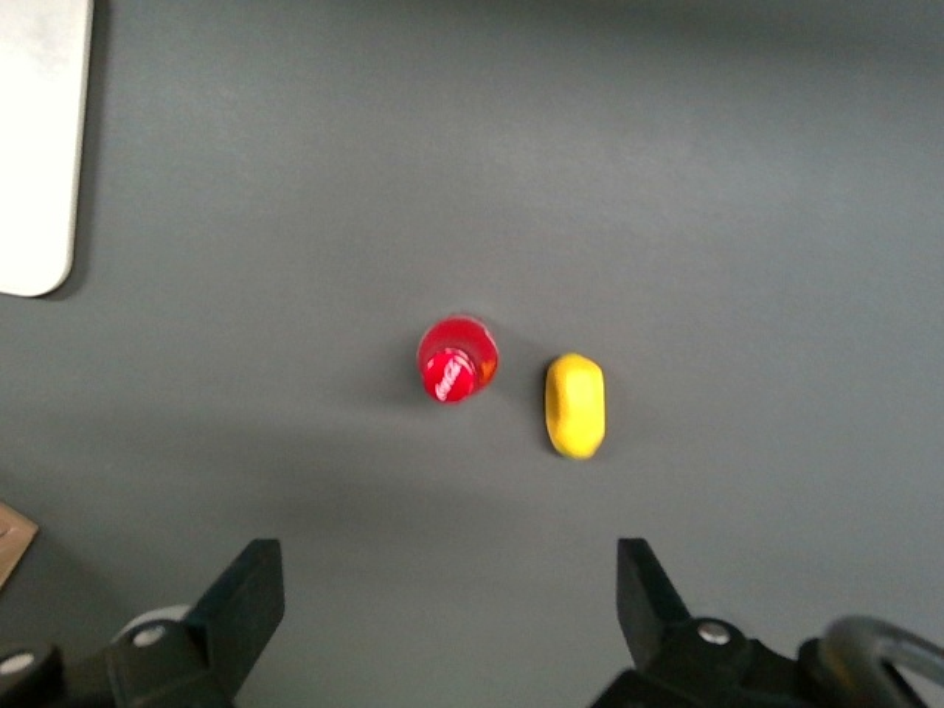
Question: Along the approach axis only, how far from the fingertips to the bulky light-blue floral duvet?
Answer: I can't answer that: there isn't a bulky light-blue floral duvet in the photo.

